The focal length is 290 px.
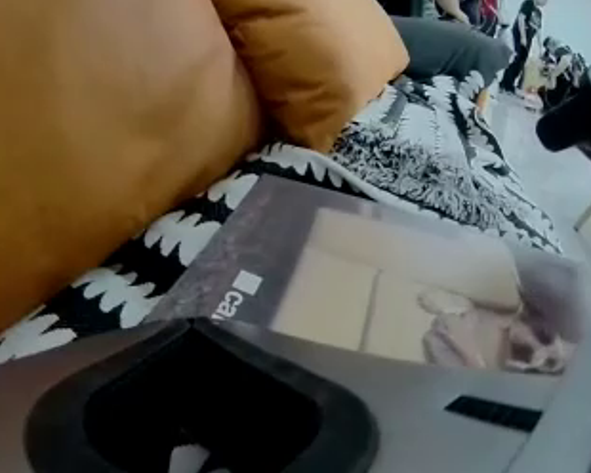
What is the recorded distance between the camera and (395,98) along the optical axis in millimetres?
437

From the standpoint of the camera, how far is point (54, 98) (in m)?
0.089

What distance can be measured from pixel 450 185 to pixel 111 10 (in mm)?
307

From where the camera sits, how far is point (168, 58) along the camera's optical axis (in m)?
0.150

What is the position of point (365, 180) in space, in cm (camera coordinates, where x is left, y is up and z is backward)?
(-6.5, 4.9, -27.1)

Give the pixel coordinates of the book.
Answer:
[397,288]

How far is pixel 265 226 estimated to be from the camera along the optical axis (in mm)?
166

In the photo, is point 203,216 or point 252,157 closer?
point 203,216

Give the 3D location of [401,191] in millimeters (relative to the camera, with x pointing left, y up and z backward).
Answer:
(-96, 37, -268)

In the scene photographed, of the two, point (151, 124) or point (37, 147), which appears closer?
point (37, 147)

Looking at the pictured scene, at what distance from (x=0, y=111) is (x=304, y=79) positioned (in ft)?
0.779

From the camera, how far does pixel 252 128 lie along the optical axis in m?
0.254

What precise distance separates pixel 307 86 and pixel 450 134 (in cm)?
23.1

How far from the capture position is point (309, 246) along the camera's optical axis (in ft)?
0.537

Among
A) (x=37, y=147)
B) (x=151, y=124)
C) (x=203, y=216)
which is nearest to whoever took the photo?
(x=37, y=147)

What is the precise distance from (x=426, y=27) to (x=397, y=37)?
0.195m

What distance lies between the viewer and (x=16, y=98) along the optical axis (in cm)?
7.2

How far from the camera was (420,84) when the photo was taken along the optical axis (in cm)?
57.3
